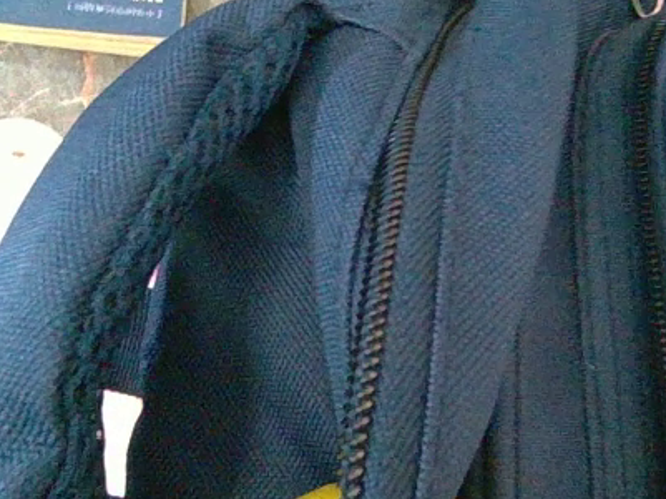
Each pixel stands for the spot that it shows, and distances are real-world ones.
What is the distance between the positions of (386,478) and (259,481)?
38 millimetres

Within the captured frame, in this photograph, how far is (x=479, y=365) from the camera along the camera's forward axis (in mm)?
72

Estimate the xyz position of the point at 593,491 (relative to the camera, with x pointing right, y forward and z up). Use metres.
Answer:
(0.044, 0.105, -0.041)

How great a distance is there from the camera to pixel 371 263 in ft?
0.256

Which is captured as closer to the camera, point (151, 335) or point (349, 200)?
point (349, 200)

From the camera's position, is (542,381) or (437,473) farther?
(542,381)

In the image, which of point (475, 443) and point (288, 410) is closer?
point (475, 443)

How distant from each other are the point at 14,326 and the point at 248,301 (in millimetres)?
35

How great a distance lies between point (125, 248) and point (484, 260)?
0.044 meters

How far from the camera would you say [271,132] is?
0.104 meters

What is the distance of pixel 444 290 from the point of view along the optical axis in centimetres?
7.3

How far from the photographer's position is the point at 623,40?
13.7cm

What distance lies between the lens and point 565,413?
108 mm

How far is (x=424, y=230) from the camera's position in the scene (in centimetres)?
7.7

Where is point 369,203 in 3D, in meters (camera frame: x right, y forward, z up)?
(0.005, 0.083, 0.006)

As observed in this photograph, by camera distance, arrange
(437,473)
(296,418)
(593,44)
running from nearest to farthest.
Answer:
(437,473) → (296,418) → (593,44)

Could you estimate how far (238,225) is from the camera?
0.105 meters

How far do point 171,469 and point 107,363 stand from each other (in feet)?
0.096

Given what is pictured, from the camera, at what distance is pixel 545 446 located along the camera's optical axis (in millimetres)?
104

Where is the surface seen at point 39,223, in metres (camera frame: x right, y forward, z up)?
(-0.036, 0.082, 0.003)

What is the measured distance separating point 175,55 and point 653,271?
3.57 inches

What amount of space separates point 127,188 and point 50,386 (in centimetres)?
2.5

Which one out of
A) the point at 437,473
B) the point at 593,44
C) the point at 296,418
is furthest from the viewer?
the point at 593,44
